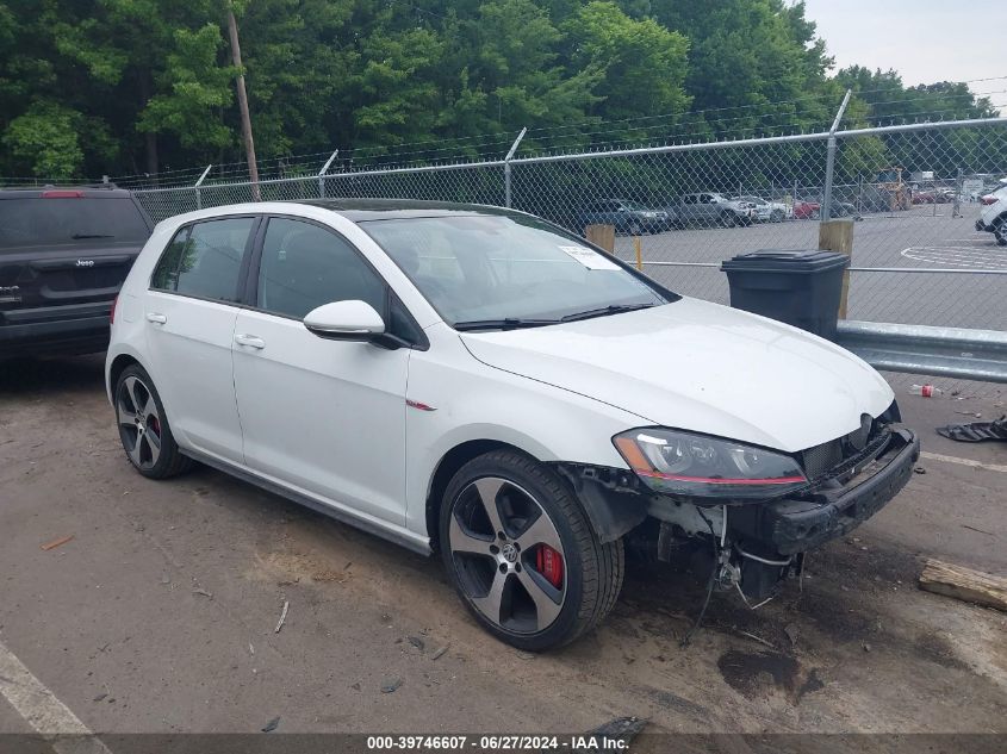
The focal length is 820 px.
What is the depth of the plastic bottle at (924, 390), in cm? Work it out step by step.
Opposite edges: (910, 390), (942, 391)
Real span ~ 25.6 cm
Span in pixels = sqrt((942 - 910)**2 + (391 - 390)**2) = 32 px
Distance from the camera = focal length * real span / span in pixels = 820 * 25.6 / 32 = 656.0 cm
